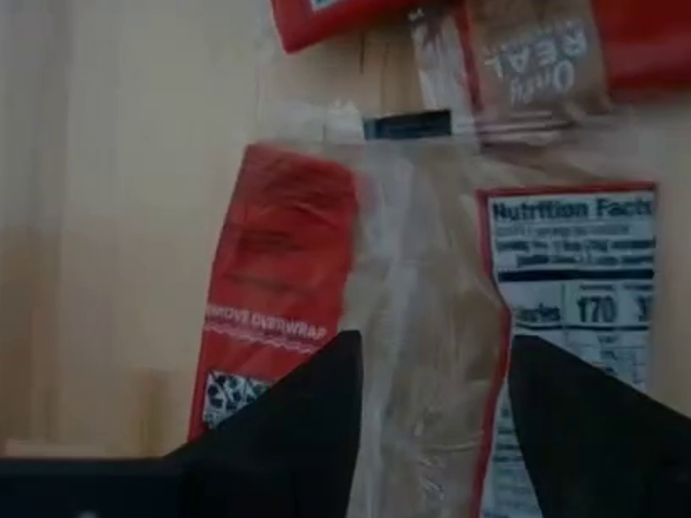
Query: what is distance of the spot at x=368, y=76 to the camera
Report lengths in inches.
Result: 5.6 inches
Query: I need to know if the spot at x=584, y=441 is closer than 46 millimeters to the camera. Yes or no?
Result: No
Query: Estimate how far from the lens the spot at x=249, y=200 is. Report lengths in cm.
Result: 14.8 centimeters
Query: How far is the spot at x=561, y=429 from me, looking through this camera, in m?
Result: 0.077 meters
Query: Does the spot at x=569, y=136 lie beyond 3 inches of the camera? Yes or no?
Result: Yes
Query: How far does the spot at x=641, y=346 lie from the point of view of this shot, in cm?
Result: 11.5 centimeters
